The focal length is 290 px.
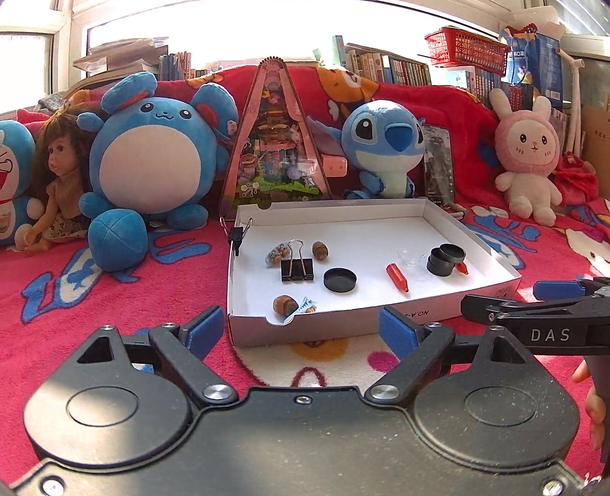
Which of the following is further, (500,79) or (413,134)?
(500,79)

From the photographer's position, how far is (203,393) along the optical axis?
57mm

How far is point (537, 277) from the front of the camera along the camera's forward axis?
0.959 feet

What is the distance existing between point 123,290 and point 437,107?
0.629 meters

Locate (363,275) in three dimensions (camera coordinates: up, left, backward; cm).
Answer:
(-3.9, -6.6, -30.6)

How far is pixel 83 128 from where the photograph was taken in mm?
297

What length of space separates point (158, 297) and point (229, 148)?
0.258 m

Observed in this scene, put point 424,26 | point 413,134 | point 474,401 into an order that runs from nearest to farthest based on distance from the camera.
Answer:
1. point 474,401
2. point 413,134
3. point 424,26

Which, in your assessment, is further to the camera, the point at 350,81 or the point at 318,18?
the point at 318,18

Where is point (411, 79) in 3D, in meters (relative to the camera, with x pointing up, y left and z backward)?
(0.358, -0.242, -0.530)

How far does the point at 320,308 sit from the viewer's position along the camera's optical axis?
0.846 ft

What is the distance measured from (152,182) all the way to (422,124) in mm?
489

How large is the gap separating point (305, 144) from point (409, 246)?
0.206 meters

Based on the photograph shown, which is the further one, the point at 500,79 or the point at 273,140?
the point at 500,79

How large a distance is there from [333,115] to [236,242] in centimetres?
32.3

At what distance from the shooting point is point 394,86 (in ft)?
1.637

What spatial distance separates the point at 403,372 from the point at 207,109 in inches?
16.77

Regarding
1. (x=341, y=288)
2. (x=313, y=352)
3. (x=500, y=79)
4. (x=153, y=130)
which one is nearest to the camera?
(x=313, y=352)

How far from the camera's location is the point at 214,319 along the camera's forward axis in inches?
4.78

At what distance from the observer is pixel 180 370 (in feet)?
0.216

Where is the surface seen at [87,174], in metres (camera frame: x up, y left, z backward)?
(0.103, 0.336, -0.343)

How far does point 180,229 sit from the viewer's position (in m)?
0.400

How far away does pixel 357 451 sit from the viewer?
1.62 inches
